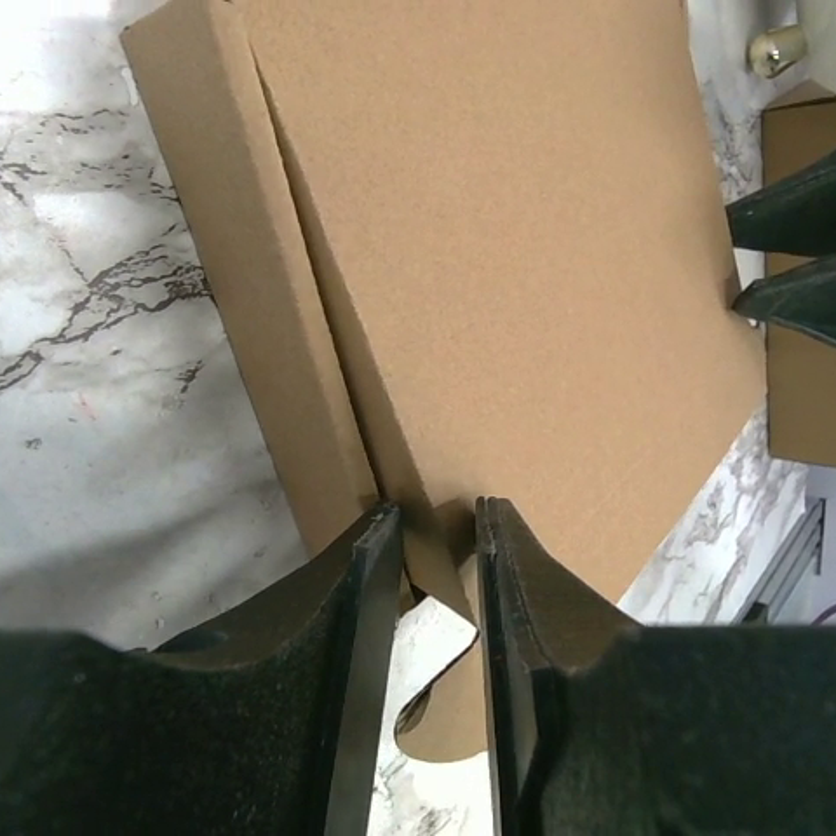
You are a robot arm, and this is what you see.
Along the tool axis, the box at column 822, row 392 sits beyond the tool tip by 25.1 centimeters.
In the photo, the box at column 822, row 392 is found to the right of the gripper.
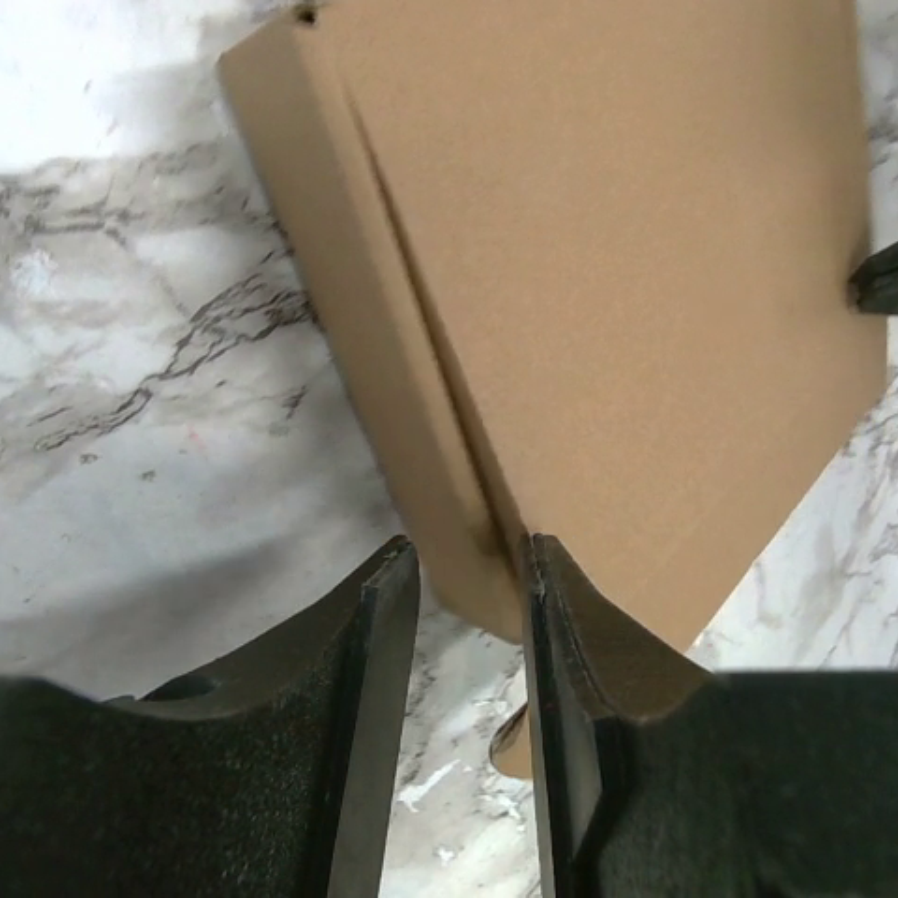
Along the tool axis, the box at column 575, row 223 sits beyond the tool tip by 5.6 centimeters.
In the photo, the box at column 575, row 223 is found to the right of the gripper.
